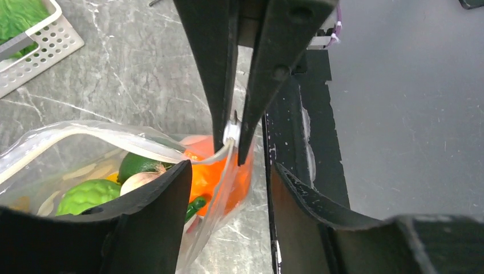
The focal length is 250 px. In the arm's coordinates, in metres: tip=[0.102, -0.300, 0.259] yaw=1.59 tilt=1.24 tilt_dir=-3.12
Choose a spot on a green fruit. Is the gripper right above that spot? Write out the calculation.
Green fruit: at (98, 190)
Going straight down, the gripper lands at: (231, 169)
Error right in the image ≈ -0.120 m
Error up in the image ≈ -0.006 m
Image right, in the arm's axes = (cos(yaw), sin(yaw)) = (cos(1.59), sin(1.59)) = (-0.019, 1.000)
Image up, in the arm's axes = (-sin(yaw), cos(yaw)) = (-1.000, -0.019)
Move = error right · image right + error up · image up = -0.120 · (-0.019, 1.000) + (-0.006) · (-1.000, -0.019) = (0.008, -0.120) m
Goal = tip + move = (0.102, -0.300) + (0.008, -0.120) = (0.110, -0.420) m
Length of the move = √(0.008² + (-0.120)²) = 0.120 m
Lined up (within 0.02 m)? 0.120 ≥ 0.02, so no
